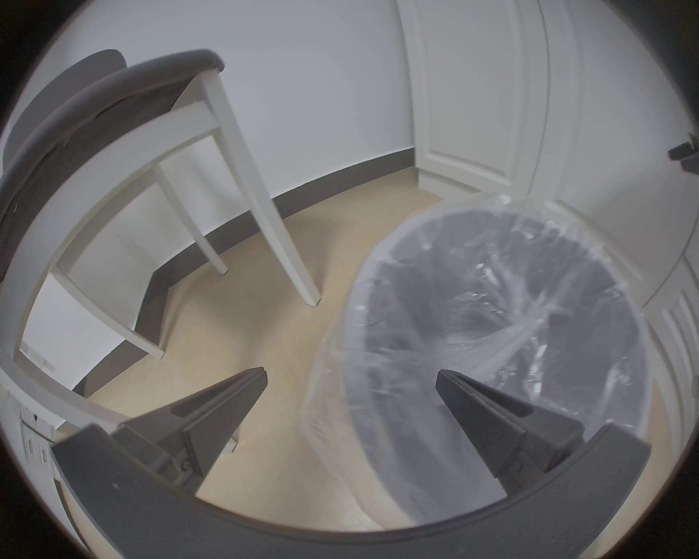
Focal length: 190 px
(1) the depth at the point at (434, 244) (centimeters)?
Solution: About 13.7 centimetres.
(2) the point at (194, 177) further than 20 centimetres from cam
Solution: Yep.
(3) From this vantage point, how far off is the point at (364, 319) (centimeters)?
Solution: About 9.2 centimetres.
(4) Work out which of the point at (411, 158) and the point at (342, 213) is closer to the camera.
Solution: The point at (342, 213).
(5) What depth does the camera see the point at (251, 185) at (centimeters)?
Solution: About 20.4 centimetres.
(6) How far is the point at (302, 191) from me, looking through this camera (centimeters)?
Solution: About 66.2 centimetres.
